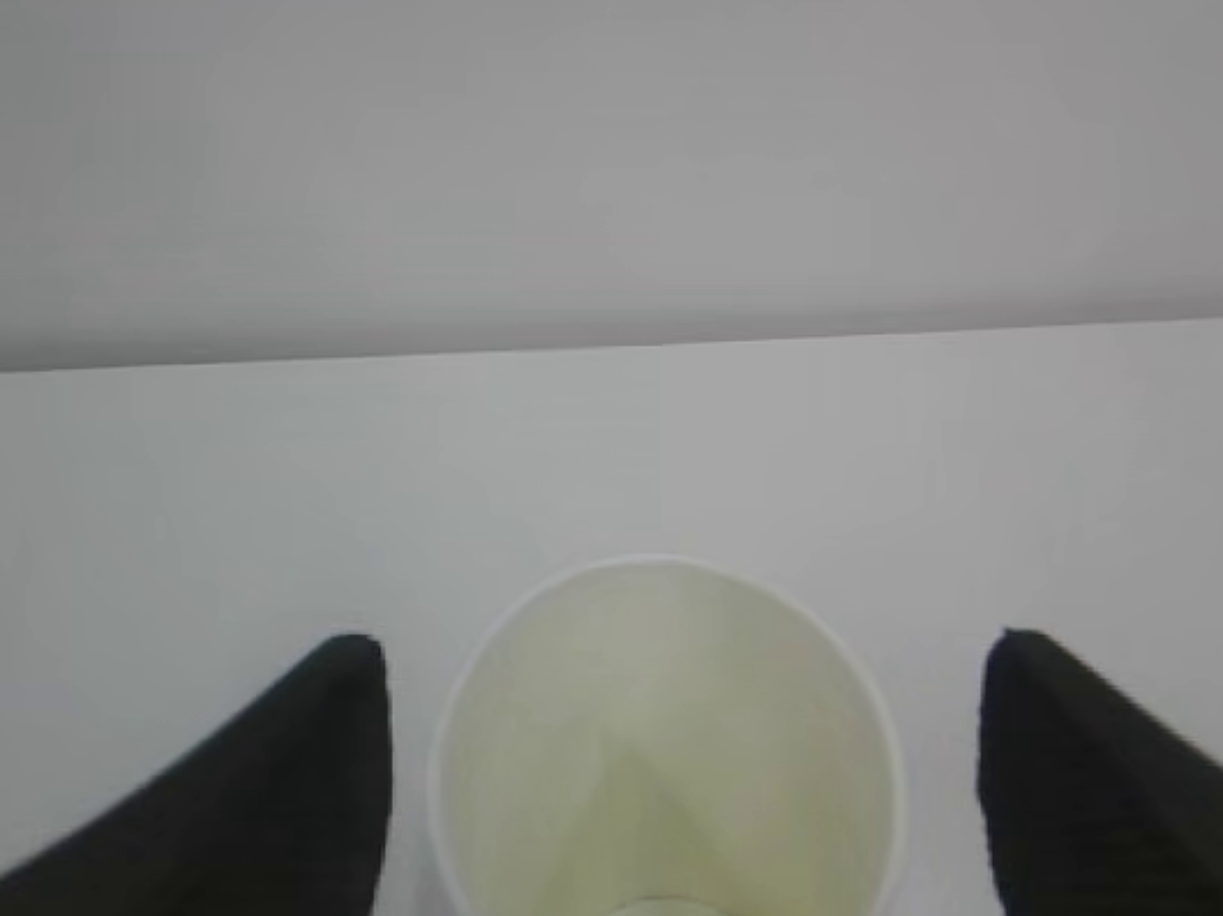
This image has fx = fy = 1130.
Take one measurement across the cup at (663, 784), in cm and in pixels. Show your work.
Physical size ≈ 8.0 cm
Opposite edges: (430, 784), (903, 784)
Size in pixels = 903 − 430 = 473 px
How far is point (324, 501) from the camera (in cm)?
41.4
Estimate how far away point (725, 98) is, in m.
0.42
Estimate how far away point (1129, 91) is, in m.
0.43
